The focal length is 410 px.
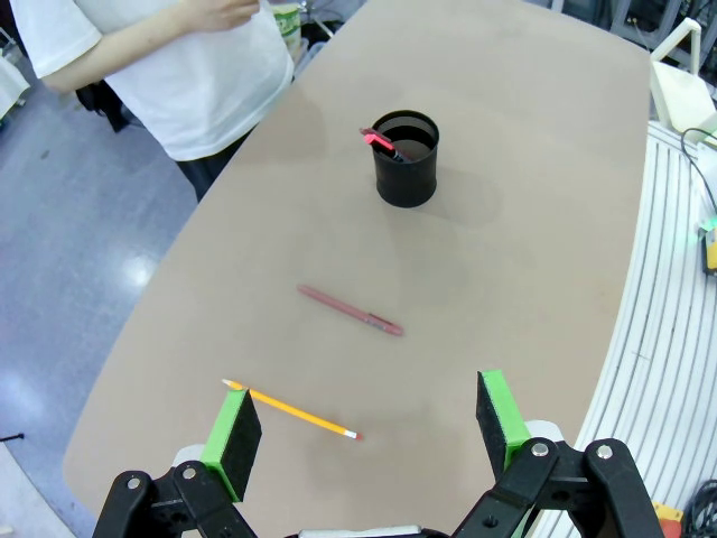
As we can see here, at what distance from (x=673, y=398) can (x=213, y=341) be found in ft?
2.355

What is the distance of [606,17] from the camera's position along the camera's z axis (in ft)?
6.064

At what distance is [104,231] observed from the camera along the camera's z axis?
1805mm

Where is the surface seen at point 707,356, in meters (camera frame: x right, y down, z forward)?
(0.612, 0.141, 0.517)

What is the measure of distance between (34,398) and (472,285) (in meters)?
2.152

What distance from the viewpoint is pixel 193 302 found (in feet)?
1.729

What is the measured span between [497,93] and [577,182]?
200mm

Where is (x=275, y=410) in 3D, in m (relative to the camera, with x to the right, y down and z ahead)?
(-0.101, 0.160, 0.461)

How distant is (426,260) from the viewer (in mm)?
506

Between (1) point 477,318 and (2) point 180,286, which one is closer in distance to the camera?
(1) point 477,318

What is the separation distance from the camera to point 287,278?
0.521 metres

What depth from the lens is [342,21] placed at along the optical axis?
227.9cm

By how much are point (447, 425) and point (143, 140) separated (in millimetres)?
2255

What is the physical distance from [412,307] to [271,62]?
55.5 centimetres

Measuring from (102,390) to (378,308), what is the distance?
419mm

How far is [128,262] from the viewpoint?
1.706 metres

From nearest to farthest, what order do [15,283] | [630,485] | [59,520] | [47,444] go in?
[630,485], [59,520], [47,444], [15,283]

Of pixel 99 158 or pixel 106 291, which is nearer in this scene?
pixel 106 291

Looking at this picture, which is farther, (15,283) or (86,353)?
(15,283)

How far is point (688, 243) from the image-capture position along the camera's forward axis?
0.592 meters

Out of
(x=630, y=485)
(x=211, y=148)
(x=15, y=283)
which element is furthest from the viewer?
(x=15, y=283)

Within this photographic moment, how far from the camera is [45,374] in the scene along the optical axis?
5.106 feet

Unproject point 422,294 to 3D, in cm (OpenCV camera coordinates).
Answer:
(7.7, 2.1, 49.1)
